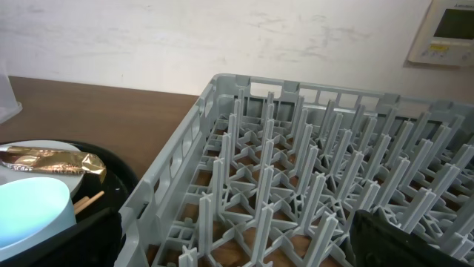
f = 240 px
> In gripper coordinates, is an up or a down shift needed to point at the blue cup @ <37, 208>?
down
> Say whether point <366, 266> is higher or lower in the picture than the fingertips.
lower
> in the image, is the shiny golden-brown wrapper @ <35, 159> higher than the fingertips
yes
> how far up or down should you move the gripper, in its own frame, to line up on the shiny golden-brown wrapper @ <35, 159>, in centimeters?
9.8 centimeters down
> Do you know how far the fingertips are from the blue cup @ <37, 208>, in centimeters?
22.4 centimeters
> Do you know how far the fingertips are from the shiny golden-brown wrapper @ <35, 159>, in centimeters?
35.9 centimeters
